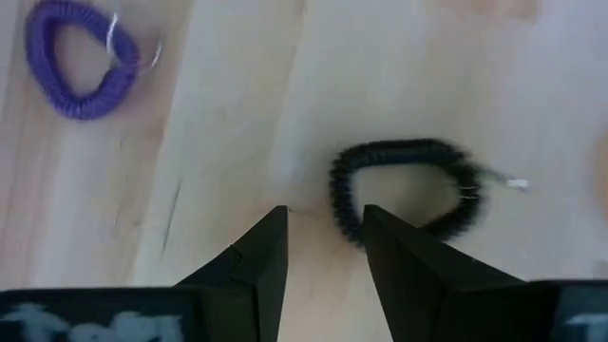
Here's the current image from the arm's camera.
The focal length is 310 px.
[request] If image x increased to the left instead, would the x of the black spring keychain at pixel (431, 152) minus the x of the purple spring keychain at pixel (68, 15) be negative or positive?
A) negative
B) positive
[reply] A)
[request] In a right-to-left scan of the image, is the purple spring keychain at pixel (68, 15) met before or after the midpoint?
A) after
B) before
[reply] A)
